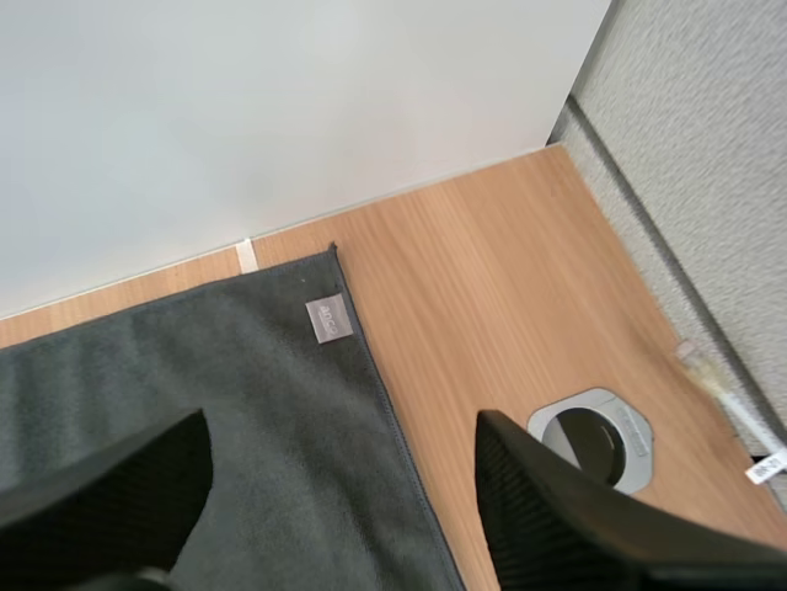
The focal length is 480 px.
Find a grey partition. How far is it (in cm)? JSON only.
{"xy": [701, 159], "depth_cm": 27.9}
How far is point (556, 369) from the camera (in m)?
0.323
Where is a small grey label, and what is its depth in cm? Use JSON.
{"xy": [326, 320], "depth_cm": 33.2}
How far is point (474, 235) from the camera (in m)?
0.356
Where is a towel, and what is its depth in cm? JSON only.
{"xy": [245, 394], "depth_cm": 31.5}
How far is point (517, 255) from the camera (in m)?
0.350
